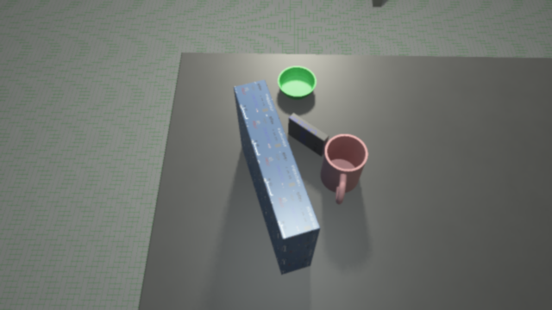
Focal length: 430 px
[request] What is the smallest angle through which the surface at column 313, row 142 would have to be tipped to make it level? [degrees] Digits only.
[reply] 90
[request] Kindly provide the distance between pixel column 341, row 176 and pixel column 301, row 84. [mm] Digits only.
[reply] 241
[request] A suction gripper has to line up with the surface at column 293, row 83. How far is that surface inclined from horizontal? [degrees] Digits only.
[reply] 0
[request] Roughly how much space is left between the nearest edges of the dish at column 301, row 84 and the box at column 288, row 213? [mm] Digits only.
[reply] 92
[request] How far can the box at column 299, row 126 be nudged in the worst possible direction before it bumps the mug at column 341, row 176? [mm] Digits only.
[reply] 14
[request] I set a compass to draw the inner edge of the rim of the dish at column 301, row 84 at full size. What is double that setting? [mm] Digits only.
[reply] 67
